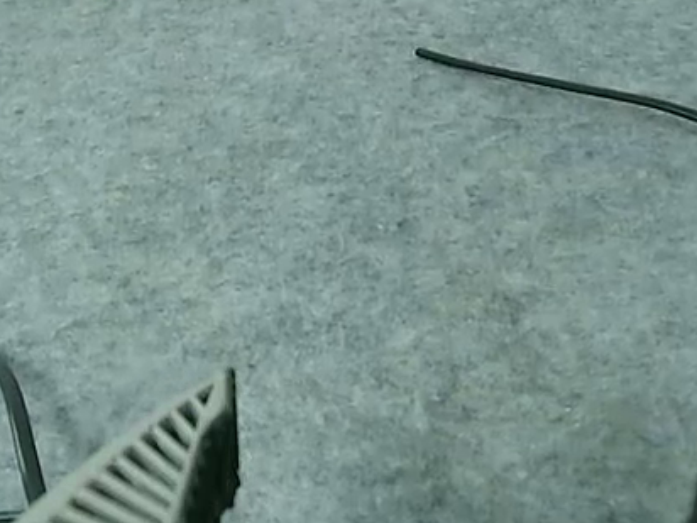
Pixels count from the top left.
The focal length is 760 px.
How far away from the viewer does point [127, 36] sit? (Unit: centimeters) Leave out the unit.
38.0
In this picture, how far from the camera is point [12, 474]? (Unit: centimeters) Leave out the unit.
23.1
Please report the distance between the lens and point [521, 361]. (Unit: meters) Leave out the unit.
0.244
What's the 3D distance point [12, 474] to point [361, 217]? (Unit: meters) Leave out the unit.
0.147
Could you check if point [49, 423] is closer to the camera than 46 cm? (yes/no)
Yes.
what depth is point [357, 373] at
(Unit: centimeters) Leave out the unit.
24.5
